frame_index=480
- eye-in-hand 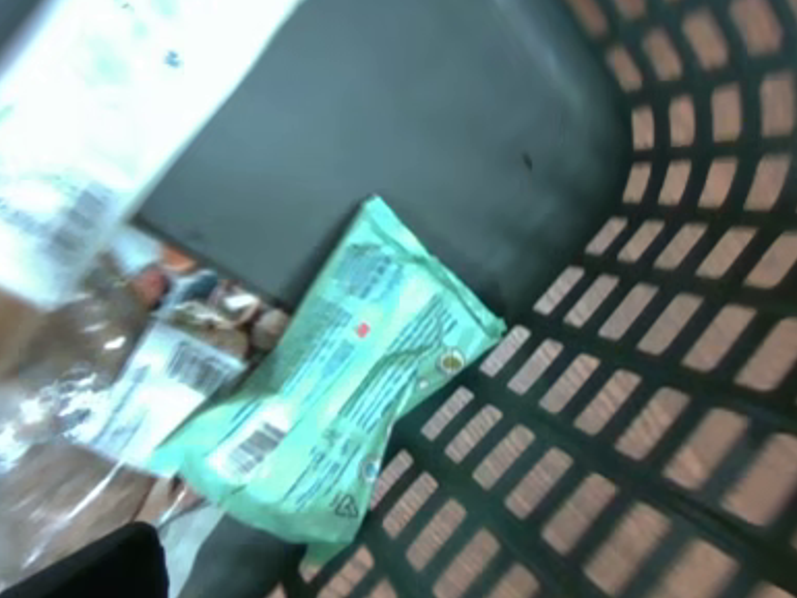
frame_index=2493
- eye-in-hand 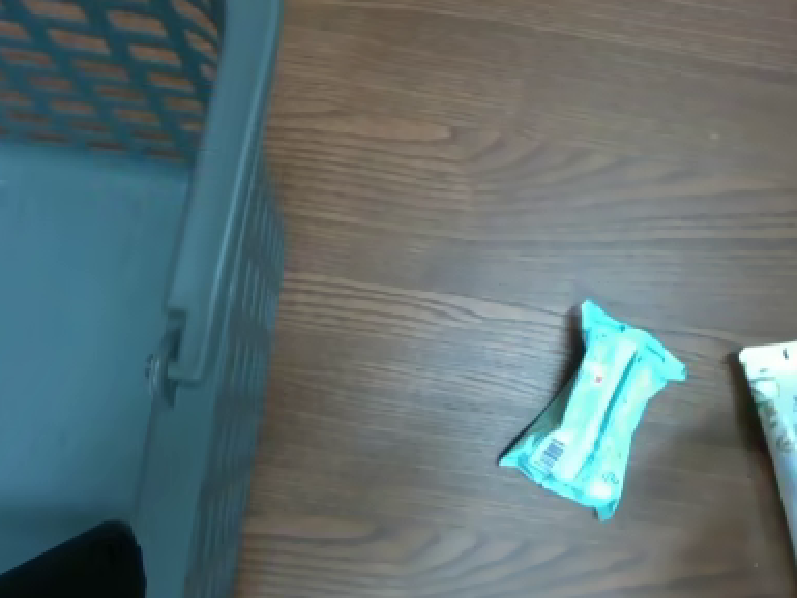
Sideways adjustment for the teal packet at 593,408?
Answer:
right: 7.0 cm
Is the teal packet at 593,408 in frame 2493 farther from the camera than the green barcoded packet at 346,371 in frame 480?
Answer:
yes
